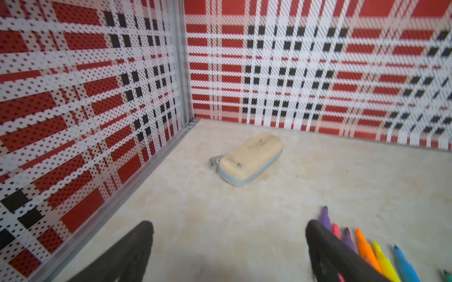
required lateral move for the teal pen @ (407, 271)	right
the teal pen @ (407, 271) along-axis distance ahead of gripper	0.046 m
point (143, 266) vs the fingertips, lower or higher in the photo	lower
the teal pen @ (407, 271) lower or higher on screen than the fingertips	lower
